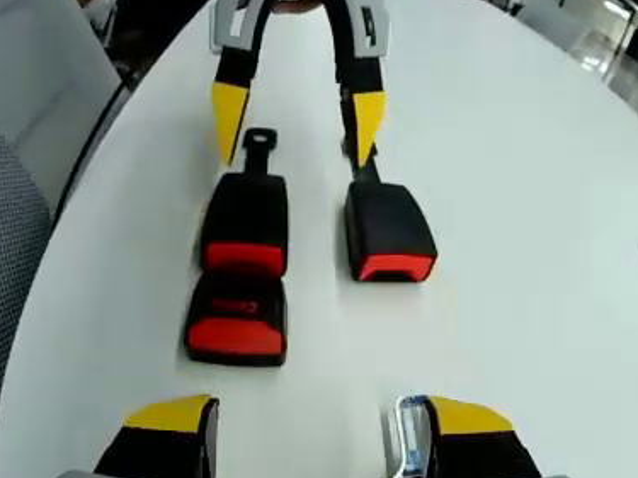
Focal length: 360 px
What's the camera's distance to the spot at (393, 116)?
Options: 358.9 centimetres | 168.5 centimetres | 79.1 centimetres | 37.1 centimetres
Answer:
37.1 centimetres
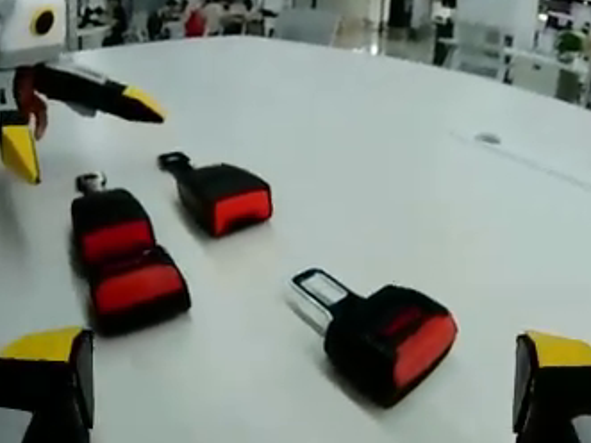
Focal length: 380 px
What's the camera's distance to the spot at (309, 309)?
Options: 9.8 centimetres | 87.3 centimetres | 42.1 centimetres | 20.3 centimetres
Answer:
20.3 centimetres
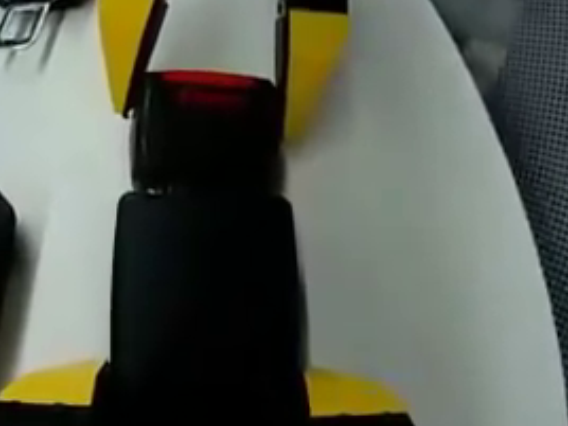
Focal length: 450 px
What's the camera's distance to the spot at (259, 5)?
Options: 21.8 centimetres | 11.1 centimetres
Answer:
21.8 centimetres
